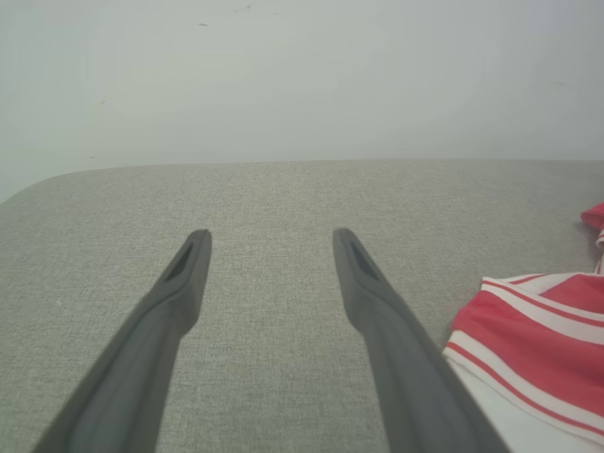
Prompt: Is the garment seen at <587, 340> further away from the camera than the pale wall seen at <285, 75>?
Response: no

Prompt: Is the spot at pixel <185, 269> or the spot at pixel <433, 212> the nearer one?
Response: the spot at pixel <185, 269>

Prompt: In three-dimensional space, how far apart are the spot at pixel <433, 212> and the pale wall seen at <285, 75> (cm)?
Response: 37.1 cm

